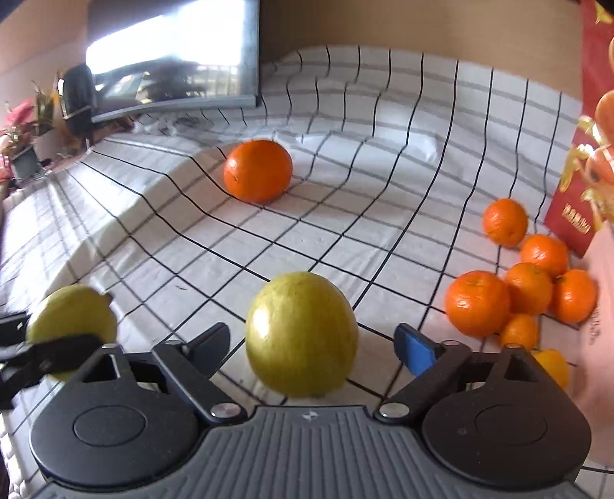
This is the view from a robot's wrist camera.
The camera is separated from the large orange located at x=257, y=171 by 0.270 metres.
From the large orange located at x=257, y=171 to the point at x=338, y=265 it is 0.125 metres.
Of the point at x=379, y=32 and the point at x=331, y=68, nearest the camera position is the point at x=379, y=32.
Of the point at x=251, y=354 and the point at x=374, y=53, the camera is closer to the point at x=251, y=354.
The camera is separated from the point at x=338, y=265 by 0.231 metres.
